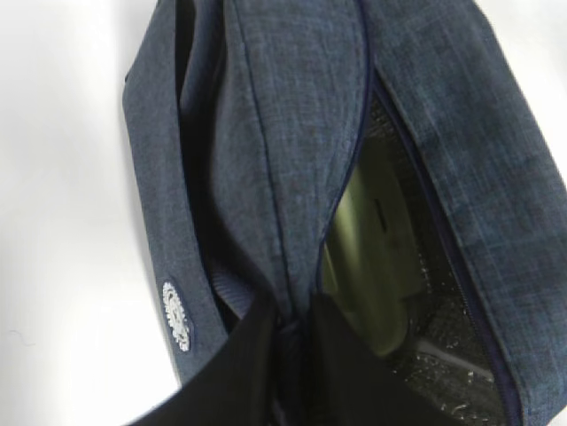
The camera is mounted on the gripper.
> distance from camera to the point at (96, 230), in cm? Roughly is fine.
29 cm
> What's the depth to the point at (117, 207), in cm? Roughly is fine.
30 cm
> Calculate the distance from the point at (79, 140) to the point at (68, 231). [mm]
61 mm
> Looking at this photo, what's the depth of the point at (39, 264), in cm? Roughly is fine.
28 cm
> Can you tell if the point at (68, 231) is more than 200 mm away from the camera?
Yes
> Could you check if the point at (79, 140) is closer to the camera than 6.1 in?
No
